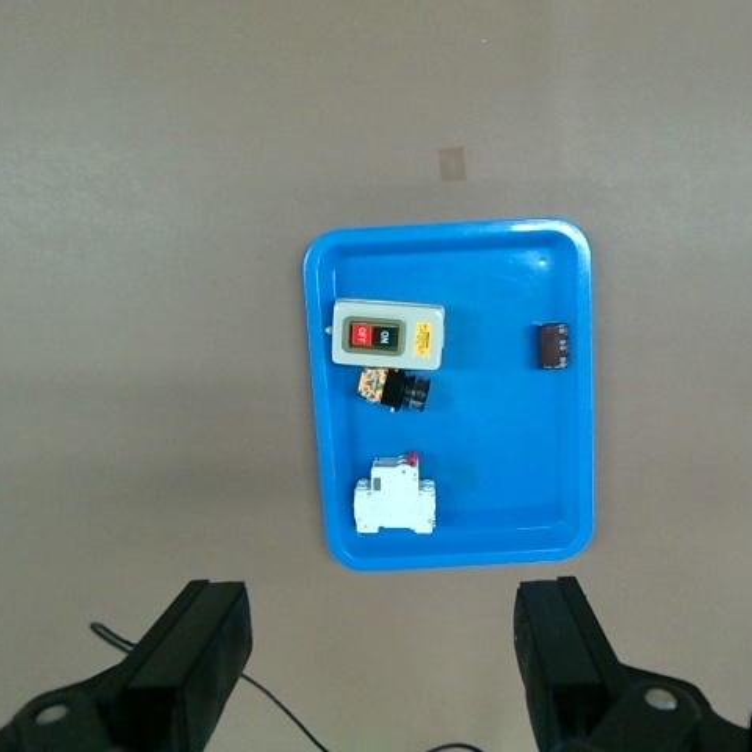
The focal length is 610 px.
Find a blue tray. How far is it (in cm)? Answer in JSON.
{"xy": [502, 437], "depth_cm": 61.3}
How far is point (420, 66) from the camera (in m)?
0.551
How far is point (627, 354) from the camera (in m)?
0.599
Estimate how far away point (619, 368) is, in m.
0.602
